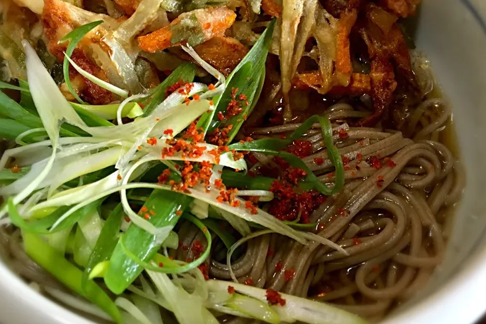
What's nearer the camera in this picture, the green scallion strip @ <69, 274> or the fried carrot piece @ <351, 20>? the green scallion strip
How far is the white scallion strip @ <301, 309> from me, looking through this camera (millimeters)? 209 mm
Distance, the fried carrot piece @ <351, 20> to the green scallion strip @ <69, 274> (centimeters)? 12 cm
